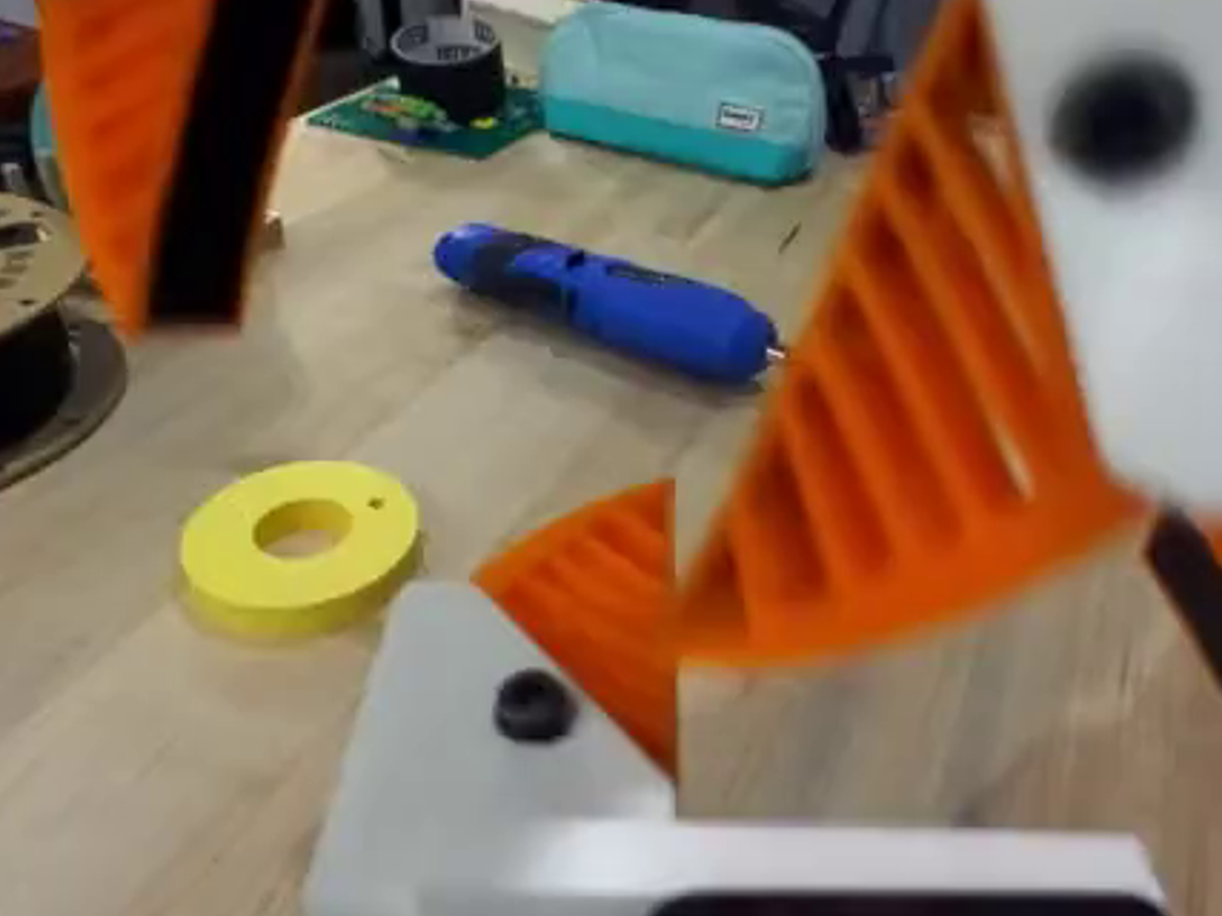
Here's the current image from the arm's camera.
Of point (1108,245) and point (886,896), point (886,896) is lower.
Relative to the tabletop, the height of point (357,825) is 20 centimetres.
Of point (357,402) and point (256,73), point (357,402) is lower.
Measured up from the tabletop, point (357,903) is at 20 centimetres.
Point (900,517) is 22 centimetres above the tabletop.
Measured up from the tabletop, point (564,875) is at 21 centimetres.
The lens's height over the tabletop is 28 centimetres.
